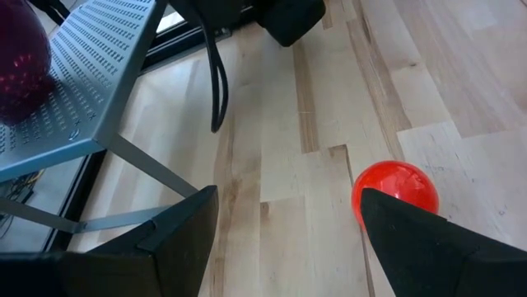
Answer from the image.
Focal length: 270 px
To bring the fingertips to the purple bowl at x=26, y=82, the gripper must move 0.214 m left, 0.034 m up and 0.133 m forward.
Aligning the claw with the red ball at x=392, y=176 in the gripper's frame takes 0.073 m right and 0.020 m down.
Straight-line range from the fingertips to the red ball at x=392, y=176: 0.098 m.
